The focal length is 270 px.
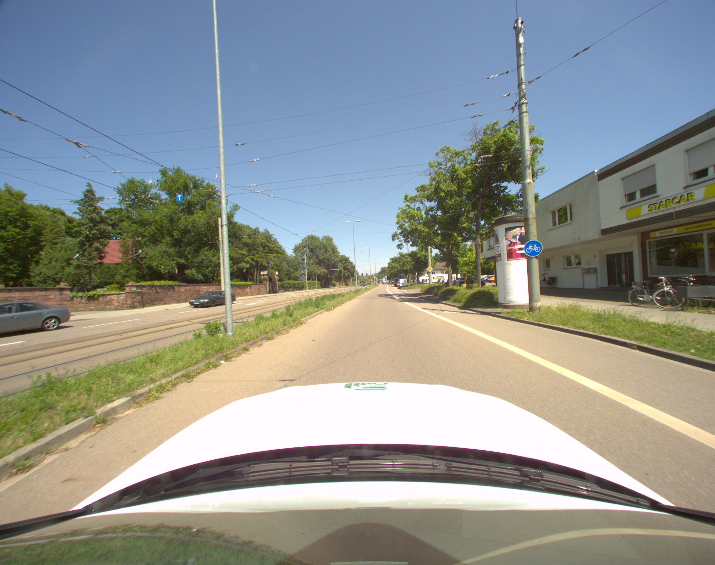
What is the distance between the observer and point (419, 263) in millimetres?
50103

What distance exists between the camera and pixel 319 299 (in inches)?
700

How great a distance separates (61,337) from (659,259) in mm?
28921

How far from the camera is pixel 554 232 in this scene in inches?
746

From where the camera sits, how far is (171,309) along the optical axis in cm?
2206

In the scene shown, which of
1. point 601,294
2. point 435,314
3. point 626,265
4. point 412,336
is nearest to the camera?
point 412,336

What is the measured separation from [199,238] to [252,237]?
8.65 meters

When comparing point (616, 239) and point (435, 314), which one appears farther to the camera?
point (616, 239)

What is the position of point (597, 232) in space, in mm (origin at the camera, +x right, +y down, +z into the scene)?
(13292, -2726, 15135)

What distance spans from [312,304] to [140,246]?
122 feet

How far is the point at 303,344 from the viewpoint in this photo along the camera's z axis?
6733 mm

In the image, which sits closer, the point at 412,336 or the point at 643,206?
the point at 412,336

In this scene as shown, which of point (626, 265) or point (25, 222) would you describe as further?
point (25, 222)

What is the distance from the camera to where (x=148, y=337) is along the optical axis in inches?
366

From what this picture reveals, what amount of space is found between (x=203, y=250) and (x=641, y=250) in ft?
154

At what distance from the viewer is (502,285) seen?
12.1 m

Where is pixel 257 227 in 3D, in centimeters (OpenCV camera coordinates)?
(-1888, -955, 4815)

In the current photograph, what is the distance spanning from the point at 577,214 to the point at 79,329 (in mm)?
28067

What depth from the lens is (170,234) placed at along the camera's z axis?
40.5 metres

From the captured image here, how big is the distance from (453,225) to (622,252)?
33.5 feet

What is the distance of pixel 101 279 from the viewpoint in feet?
141

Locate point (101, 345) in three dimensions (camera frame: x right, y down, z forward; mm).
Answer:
(-8136, 1985, 8330)

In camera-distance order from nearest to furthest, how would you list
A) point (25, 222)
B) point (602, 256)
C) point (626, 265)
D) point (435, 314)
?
point (435, 314), point (626, 265), point (602, 256), point (25, 222)
